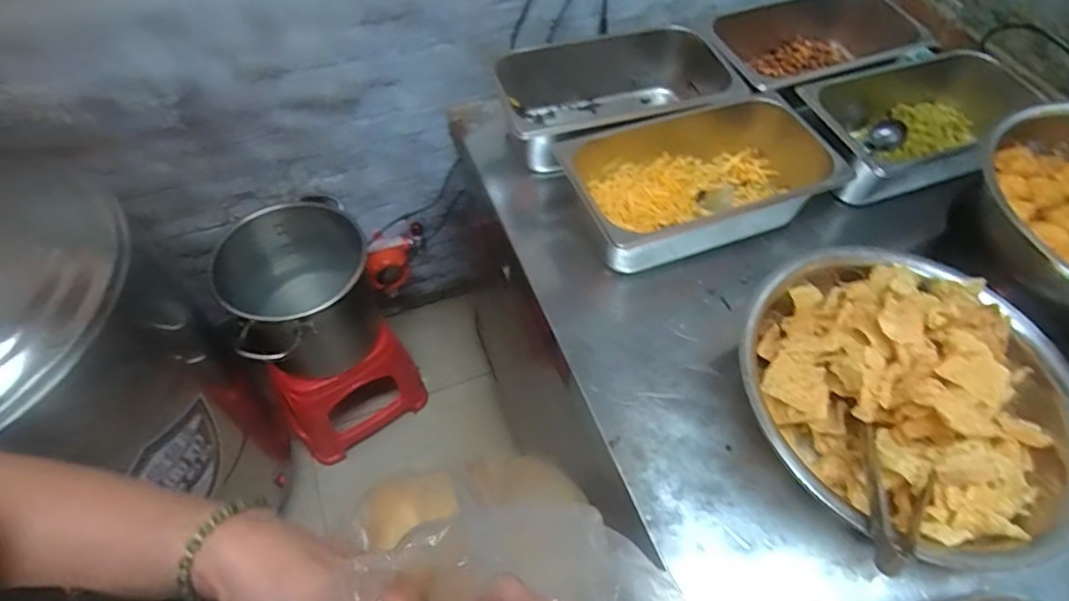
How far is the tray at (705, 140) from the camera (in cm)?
72.4
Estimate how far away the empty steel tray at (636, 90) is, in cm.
81.0
